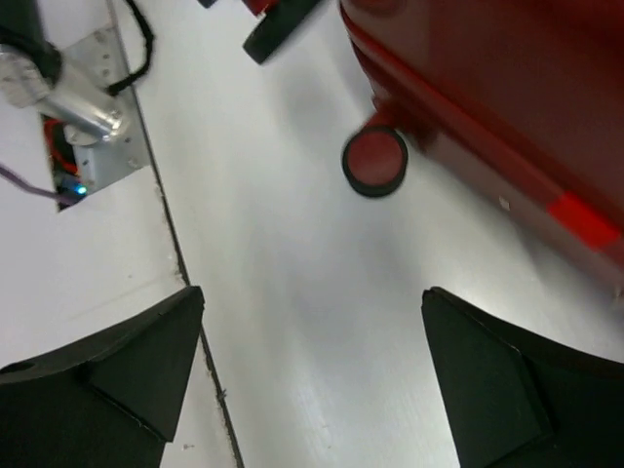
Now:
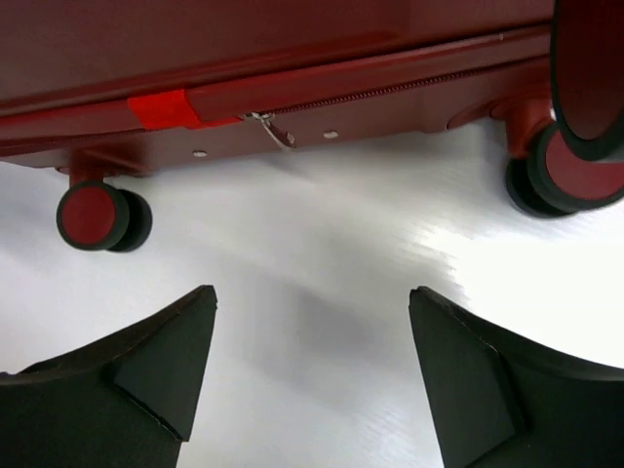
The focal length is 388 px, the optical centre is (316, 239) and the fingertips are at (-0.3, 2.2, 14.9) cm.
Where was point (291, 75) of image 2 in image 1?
out of view
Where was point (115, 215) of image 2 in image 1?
[394, 177]
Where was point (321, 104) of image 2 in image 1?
out of view
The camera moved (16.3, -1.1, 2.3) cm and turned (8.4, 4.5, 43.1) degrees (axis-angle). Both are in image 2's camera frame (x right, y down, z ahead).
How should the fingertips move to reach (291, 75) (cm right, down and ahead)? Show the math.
Match in image 1: out of view, so can't triangulate
Depth by eye: about 15.8 cm
Right of the camera = (x - centre x) * depth / focal length = (291 - 316) * 15.8 / 388 = -1.0 cm
Down from the camera = (y - centre y) * depth / focal length = (75 - 239) * 15.8 / 388 = -6.7 cm
From the fingertips = (right, down, depth) - fingertips = (-1.0, -6.7, 15.8) - (-0.3, 2.2, 14.9) = (-0.7, -8.9, 0.9) cm
Is that point where the fingertips would close? no
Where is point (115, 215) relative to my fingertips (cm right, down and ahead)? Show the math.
Match in image 1: (394, 177)
Lens distortion: small
With the camera's turn undone = (394, 177) rotated by (-8.4, -4.5, -43.1) degrees = (323, 205)
Parallax in x = 323 - 115 = 208 px
Pixels from centre = 323 - 316 = 7 px
Depth = (focal length * move right - pixels from centre * move ahead) / parallax = (388 * 16.3 - 7 * 2.3) / 208 = (6324.4 - 16.1) / 208 = 6308.3 / 208 = 30.3 cm
Right of the camera = (x - centre x) * depth / focal length = (115 - 316) * 30.3 / 388 = -15.7 cm
Down from the camera = (y - centre y) * depth / focal length = (215 - 239) * 30.3 / 388 = -1.9 cm
From the fingertips = (right, down, depth) - fingertips = (-15.7, -1.9, 30.3) - (-0.3, 2.2, 14.9) = (-15.4, -4.1, 15.4) cm
Is that point where the fingertips would close? no
